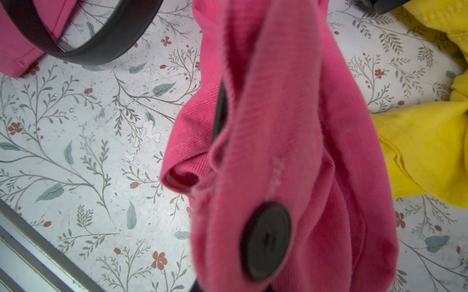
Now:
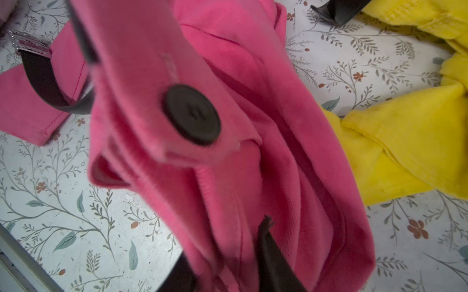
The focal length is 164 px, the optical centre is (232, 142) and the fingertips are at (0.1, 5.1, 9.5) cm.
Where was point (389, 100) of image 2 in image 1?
[403, 105]
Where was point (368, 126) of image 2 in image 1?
[388, 132]
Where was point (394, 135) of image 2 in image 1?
[409, 143]
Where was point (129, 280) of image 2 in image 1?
[127, 238]
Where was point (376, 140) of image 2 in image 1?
[393, 146]
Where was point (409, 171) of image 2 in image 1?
[411, 177]
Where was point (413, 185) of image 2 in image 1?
[410, 188]
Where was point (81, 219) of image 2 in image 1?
[70, 172]
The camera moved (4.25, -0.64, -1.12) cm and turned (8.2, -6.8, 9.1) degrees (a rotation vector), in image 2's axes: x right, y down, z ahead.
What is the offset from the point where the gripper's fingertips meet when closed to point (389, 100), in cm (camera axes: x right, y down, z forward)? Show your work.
Match in image 1: (403, 105)
Lens distortion: small
Without the rotation = (403, 105) rotated by (-8.2, 6.8, -9.1) degrees = (434, 95)
Shift in x = 434 - 389 = 45 px
Pixels from centre = 434 - 232 = 202 px
Depth = (focal length * move right - pixels from centre * move ahead) / shift = (164 * 4.25 - 202 * (-1.12)) / 45 = (697 - (-226.24)) / 45 = 923.24 / 45 = 20.5 cm
Right of the camera: about 19.7 cm
Down from the camera: about -5.0 cm
From the fingertips = (right, down, depth) - fingertips = (19.7, -5.0, 20.5) - (0.1, 5.1, 9.5) = (19.6, -10.1, 11.0) cm
Between the fingers? no
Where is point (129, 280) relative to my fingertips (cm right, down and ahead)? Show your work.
Match in image 1: (127, 238)
Lens distortion: small
Without the rotation = (127, 238) rotated by (-8.2, 6.8, -9.1) degrees = (162, 280)
Shift in x = 162 - 129 = 33 px
Pixels from centre = 162 - 232 = -70 px
Depth = (focal length * move right - pixels from centre * move ahead) / shift = (164 * 4.25 - (-70) * (-1.12)) / 33 = (697 - 78.4) / 33 = 618.6 / 33 = 18.7 cm
Right of the camera: about -11.7 cm
Down from the camera: about 14.7 cm
From the fingertips = (right, down, depth) - fingertips = (-11.7, 14.7, 18.7) - (0.1, 5.1, 9.5) = (-11.8, 9.6, 9.2) cm
Between the fingers? no
